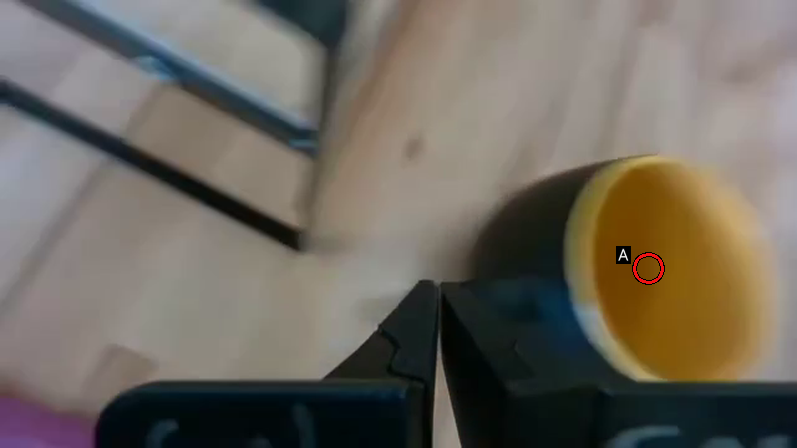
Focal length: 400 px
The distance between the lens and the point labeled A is 17.3 cm.
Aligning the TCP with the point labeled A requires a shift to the right.
